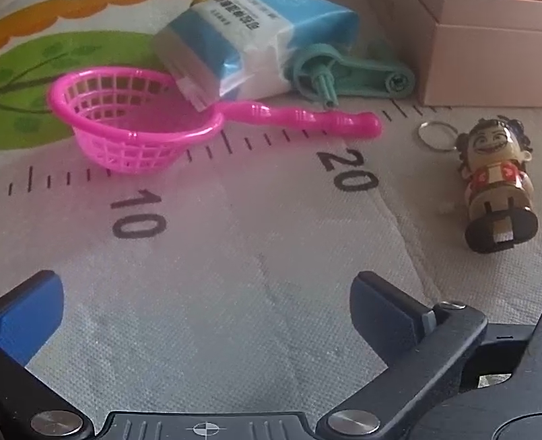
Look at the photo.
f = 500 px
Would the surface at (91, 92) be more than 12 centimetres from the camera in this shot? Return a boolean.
true
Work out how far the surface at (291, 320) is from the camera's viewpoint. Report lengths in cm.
18.4 centimetres
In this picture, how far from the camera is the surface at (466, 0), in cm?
23.0 centimetres
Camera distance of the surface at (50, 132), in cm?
26.0 centimetres
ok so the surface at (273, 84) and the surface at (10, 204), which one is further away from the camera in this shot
the surface at (273, 84)
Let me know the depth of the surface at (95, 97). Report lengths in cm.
24.1 centimetres
